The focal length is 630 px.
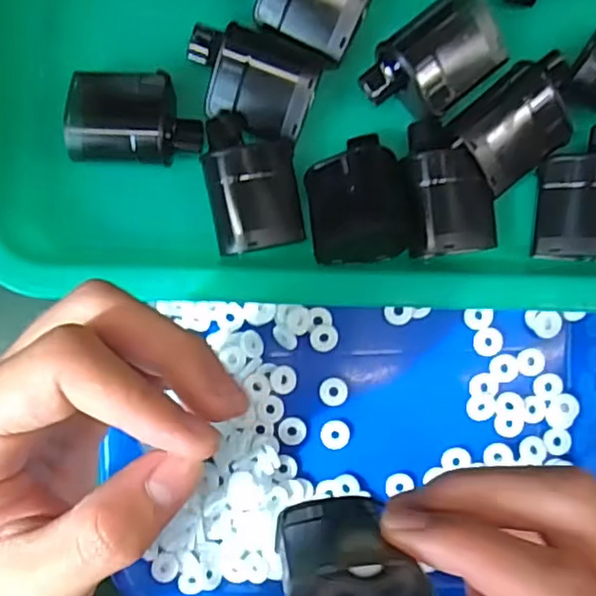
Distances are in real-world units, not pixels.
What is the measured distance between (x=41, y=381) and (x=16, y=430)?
1.6cm

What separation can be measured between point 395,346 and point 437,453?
58mm

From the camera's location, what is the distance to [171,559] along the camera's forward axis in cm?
29.1

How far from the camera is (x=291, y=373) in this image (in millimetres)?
309

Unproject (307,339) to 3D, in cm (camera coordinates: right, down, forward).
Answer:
(0.4, 2.3, 31.0)

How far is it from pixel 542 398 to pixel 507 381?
0.065 ft

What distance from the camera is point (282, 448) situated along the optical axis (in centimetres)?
30.6

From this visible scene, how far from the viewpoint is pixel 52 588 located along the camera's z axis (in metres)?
0.15

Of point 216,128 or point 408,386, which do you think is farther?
point 408,386

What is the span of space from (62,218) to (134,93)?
61mm

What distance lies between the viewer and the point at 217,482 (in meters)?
0.30

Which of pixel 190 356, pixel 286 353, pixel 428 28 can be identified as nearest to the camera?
pixel 190 356

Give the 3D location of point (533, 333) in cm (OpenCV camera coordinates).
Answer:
(11.6, 2.0, 31.7)

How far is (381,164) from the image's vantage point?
277 mm

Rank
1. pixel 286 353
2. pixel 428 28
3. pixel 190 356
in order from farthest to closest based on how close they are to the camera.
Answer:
pixel 286 353 > pixel 428 28 > pixel 190 356

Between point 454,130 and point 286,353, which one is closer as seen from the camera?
point 454,130

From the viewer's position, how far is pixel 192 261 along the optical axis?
0.30m

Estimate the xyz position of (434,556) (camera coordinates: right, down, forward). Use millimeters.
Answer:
(35, 66, 154)

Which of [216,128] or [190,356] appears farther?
[216,128]

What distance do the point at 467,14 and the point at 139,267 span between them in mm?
175

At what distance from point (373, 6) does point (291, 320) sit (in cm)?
14.2

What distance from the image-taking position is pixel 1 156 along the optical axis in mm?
261

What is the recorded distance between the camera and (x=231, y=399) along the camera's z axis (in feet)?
0.55
